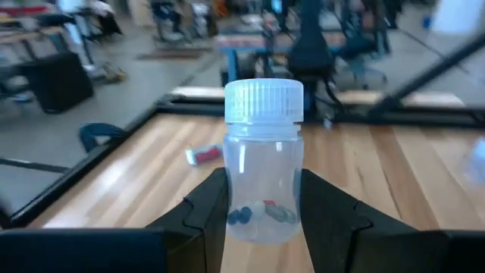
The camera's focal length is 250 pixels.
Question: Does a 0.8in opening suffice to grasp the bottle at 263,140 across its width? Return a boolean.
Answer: False

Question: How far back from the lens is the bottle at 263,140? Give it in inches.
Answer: 3.6in.

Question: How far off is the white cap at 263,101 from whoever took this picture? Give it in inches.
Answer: 3.6in.

